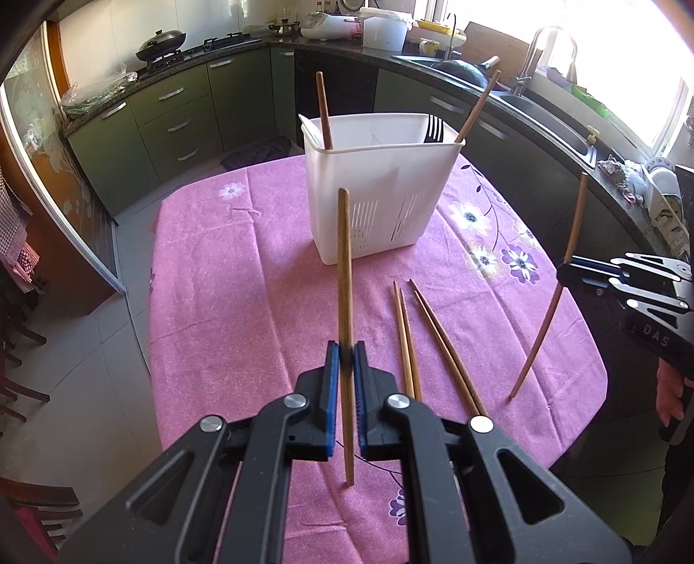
> Can you see whether the spot at pixel (165, 124) or the black fork at (434, 129) is farther from the camera?
the spot at pixel (165, 124)
> What is the distance between the camera and the spot at pixel (193, 195), in meters?
0.371m
> Please report the distance between the lens and the spot at pixel (531, 427). Measure in meters.
0.219m
> Find the distance between the spot at pixel (244, 341) and the camera. Measure in meters.
0.260m
> Give me the range from the camera to the spot at pixel (298, 368). Measure in meters.
0.249m
